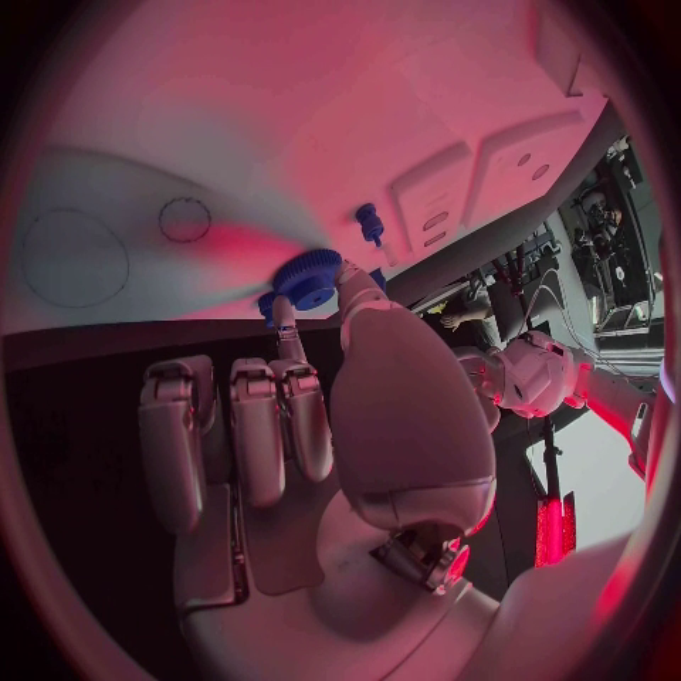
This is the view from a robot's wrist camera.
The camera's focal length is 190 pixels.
<question>Check whether the distance from the camera to pixel (475, 224) is below 30 centimetres.</question>
<answer>yes</answer>
<question>Find the distance between pixel (460, 189) and the camera. A rough figure will do. Write numbers in words.</question>
<answer>ten centimetres</answer>
<question>If you measured from the camera, would pixel (348, 172) or the gear at (305, 277) be closer?</question>
<answer>pixel (348, 172)</answer>
<question>Pixel (197, 209) — depth? A rough figure will do. Write numbers in words.</question>
<answer>six centimetres</answer>
<question>Out of pixel (403, 268) and pixel (179, 339), which is closer in?</question>
<answer>pixel (179, 339)</answer>
<question>Guess how far pixel (227, 205) is from the lens. A rough figure will do. Write numbers in words.</question>
<answer>seven centimetres</answer>
